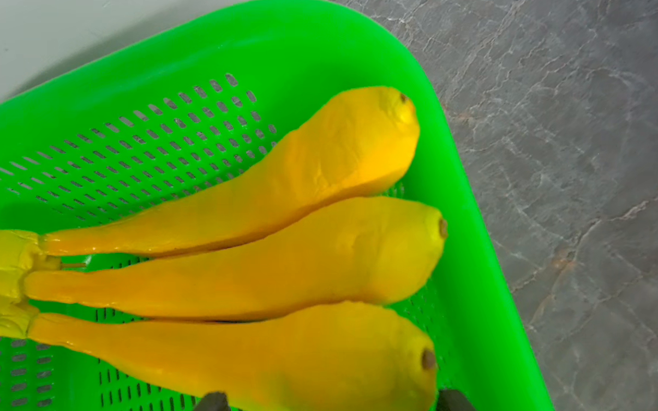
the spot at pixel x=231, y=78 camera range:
6 inches
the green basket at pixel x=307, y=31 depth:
5 inches
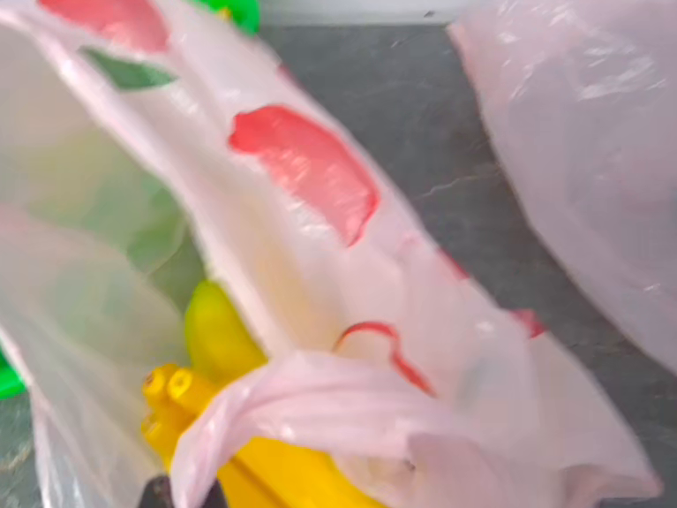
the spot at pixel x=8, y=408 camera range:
16 inches
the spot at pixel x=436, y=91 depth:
21 inches
